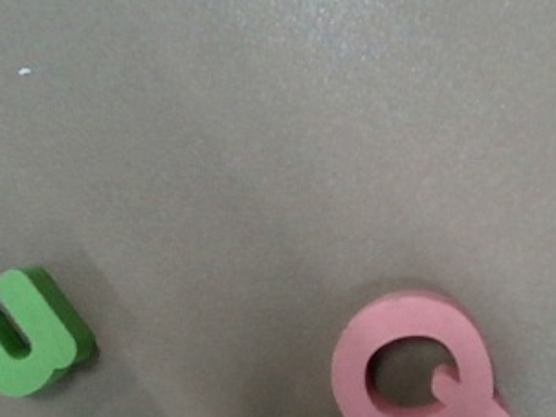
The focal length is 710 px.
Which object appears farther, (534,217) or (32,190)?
(32,190)

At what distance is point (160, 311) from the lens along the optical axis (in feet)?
0.513

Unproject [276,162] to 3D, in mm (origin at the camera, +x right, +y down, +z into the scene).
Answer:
(0, -9, 149)

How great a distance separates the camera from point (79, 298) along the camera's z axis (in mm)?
160

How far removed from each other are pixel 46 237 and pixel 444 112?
9.0 cm

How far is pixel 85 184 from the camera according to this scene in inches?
6.24

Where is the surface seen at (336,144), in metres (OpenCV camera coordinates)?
(0.012, -0.013, 0.147)

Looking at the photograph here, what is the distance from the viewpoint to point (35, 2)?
0.159m

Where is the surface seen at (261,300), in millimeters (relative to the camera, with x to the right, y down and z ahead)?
(-3, 20, 152)

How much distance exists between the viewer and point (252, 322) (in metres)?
0.152

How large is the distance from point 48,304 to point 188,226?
34mm

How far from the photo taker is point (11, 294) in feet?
0.508

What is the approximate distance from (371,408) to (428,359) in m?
0.016

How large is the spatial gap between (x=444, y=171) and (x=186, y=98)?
2.18 inches

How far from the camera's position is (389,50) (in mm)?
144

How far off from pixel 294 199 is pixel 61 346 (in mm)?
59

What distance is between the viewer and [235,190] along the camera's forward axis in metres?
0.152

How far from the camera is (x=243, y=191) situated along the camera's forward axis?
0.151 m

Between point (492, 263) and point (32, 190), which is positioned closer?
point (492, 263)

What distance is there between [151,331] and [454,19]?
0.091m
